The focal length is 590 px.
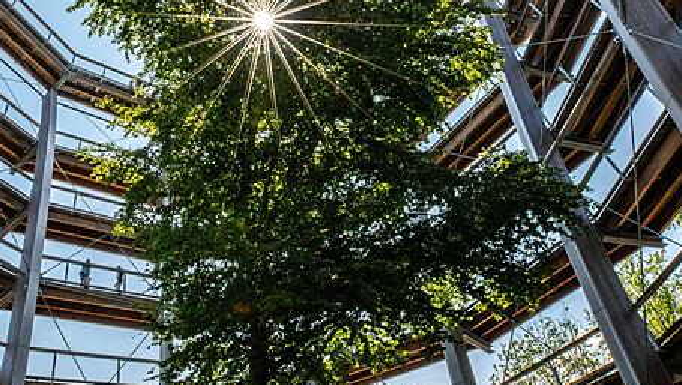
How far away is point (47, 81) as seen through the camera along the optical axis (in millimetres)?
15045

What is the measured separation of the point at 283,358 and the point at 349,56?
3.62 metres

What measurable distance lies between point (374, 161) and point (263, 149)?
137 centimetres

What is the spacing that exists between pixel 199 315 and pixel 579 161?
414 inches

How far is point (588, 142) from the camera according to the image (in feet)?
40.9

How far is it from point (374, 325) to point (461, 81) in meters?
3.49

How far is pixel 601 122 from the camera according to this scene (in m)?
12.2

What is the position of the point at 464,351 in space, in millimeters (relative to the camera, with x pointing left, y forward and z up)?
(-2832, 14721, -3719)

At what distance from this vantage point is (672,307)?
1807cm

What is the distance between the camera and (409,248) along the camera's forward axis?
7075 millimetres

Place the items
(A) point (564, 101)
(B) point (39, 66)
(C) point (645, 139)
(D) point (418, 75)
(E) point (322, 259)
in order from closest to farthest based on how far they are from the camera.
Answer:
(E) point (322, 259) → (D) point (418, 75) → (C) point (645, 139) → (A) point (564, 101) → (B) point (39, 66)

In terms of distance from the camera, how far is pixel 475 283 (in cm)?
751

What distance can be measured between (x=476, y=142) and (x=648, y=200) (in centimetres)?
607

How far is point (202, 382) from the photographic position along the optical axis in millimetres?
6743

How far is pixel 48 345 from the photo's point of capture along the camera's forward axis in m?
13.0

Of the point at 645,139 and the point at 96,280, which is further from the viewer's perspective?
the point at 96,280

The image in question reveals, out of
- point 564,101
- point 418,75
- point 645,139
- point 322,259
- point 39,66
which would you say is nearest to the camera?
point 322,259

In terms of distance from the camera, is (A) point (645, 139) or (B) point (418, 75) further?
(A) point (645, 139)

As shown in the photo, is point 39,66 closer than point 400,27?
No

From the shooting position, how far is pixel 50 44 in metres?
14.6

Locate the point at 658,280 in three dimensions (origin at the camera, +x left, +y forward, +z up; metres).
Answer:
(-4.47, 9.31, -1.24)

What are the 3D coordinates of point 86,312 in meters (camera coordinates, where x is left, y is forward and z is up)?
(6.88, 15.27, -3.24)

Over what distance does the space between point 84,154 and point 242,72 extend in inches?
95.5
